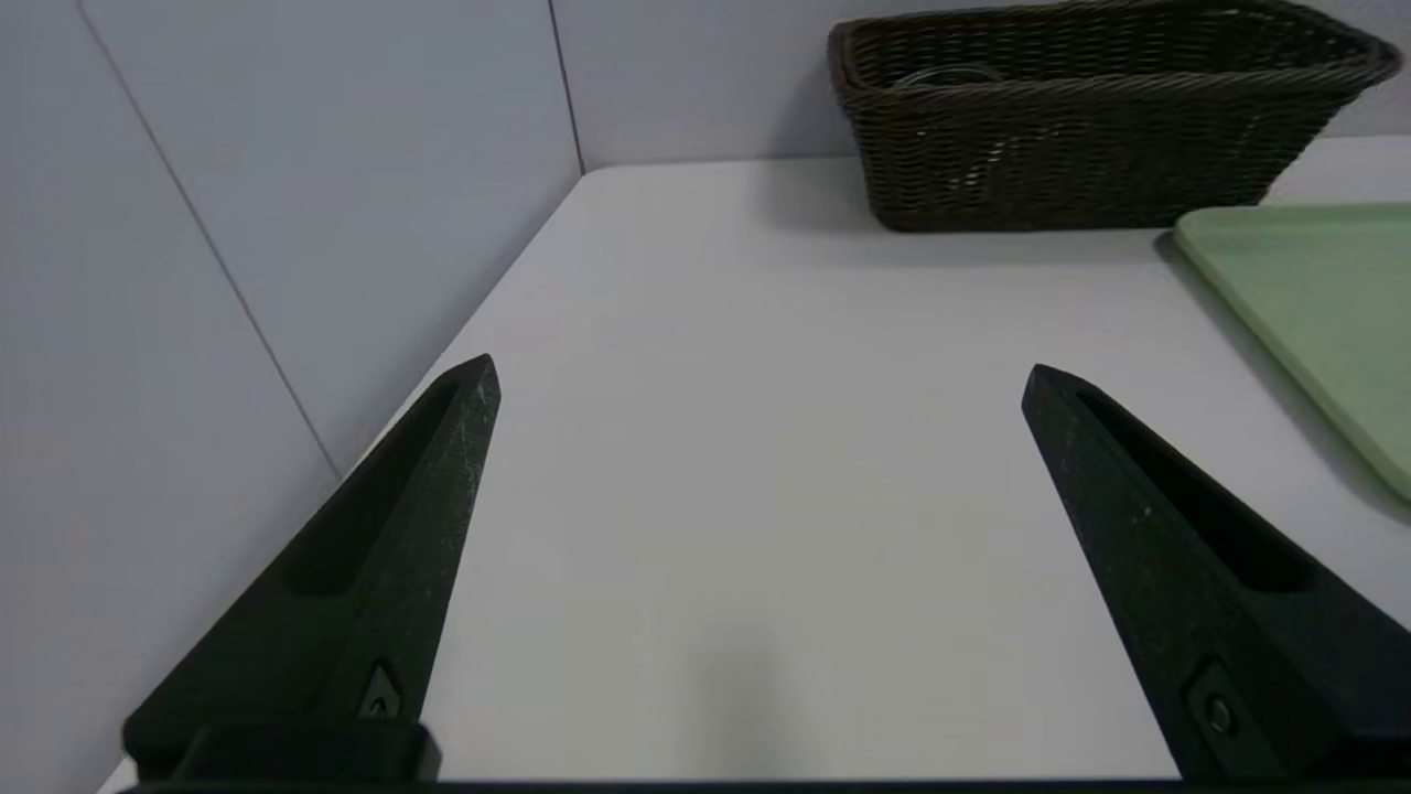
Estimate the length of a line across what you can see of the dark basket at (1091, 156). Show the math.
Real size ≈ 26.1 cm
Edge pixels: (848, 120), (1341, 108)
Size in pixels = √((1341 − 848)² + (120 − 108)²) = 493 px
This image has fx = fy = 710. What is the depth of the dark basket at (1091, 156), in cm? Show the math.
Depth = focal length × real size ÷ size in pixels = 710 × 26.1 ÷ 493 = 37.6 cm
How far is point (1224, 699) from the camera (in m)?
0.076
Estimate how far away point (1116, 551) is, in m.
0.096
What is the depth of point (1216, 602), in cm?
7.6
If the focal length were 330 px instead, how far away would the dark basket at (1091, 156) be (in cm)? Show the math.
Depth = focal length × real size ÷ size in pixels = 330 × 26.1 ÷ 493 = 17.5 cm
